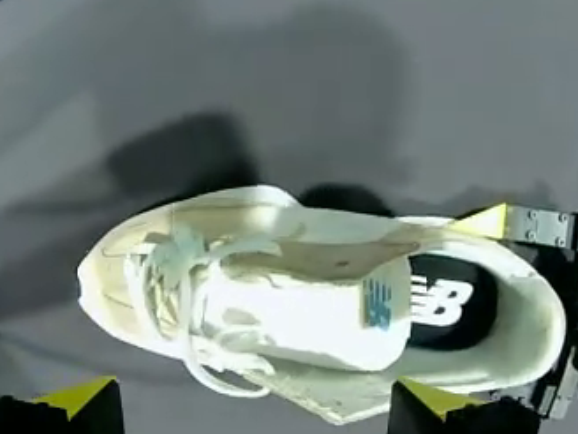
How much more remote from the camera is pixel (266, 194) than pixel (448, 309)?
by 1.5 in
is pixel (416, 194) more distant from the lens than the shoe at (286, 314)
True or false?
true
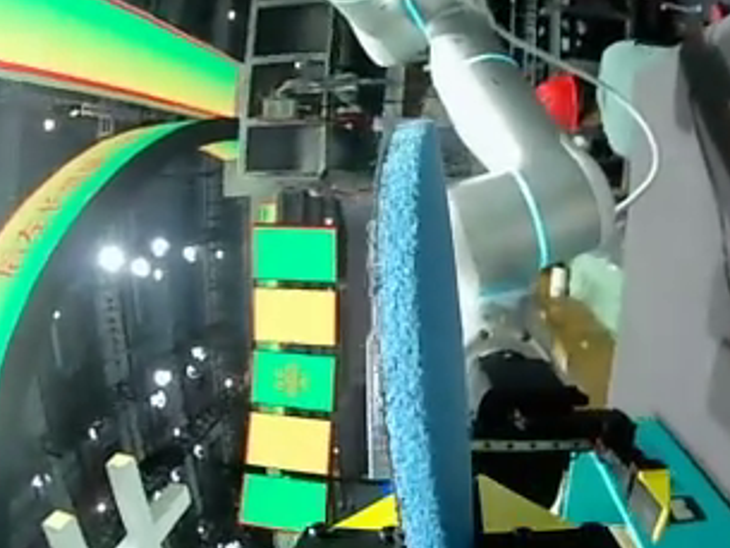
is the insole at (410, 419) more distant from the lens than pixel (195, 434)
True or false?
false
